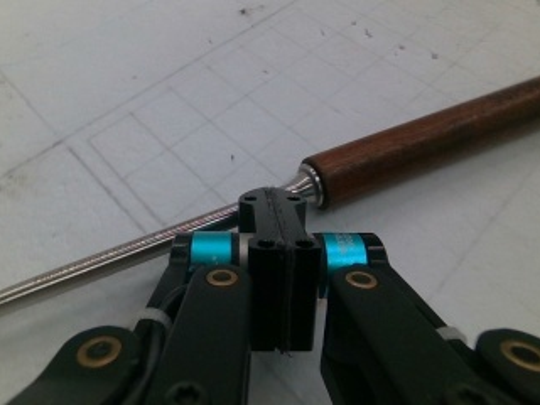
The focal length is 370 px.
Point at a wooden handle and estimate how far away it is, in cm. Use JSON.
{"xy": [370, 162], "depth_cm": 11.7}
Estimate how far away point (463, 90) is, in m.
0.147
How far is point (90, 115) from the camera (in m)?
0.141
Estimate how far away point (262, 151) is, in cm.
13.2
